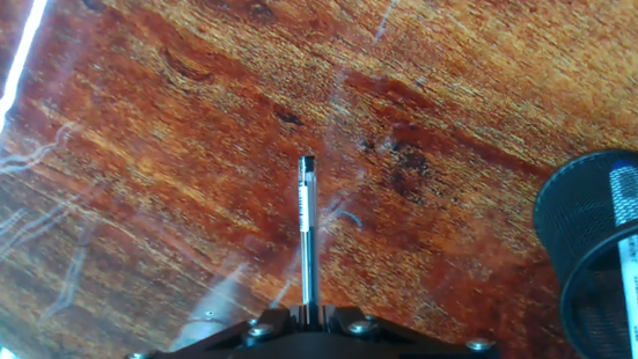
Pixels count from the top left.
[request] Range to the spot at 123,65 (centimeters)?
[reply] From the lens, the spot at 123,65 is about 35.4 centimeters away.
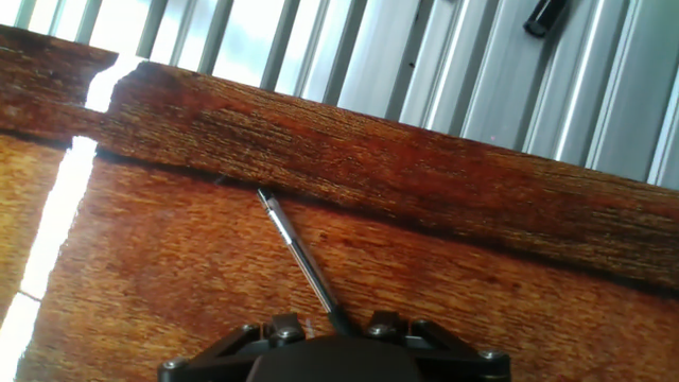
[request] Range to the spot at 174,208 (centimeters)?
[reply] From the lens, the spot at 174,208 is about 29.2 centimeters away.
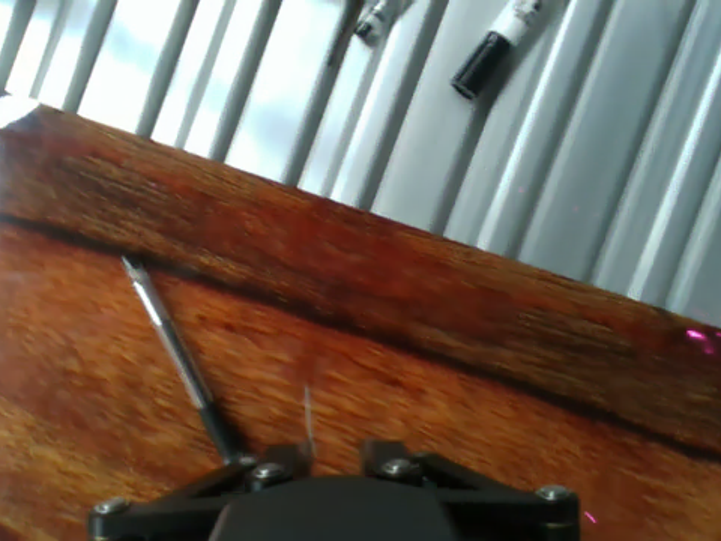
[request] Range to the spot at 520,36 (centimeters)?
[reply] From the lens, the spot at 520,36 is about 33.5 centimeters away.
